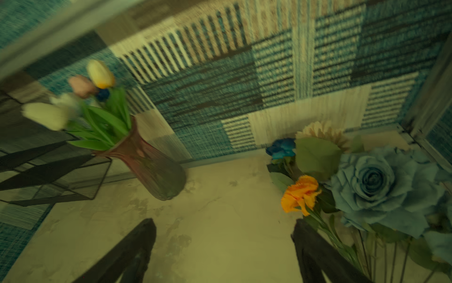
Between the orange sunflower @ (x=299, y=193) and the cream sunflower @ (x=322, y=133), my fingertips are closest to the orange sunflower.
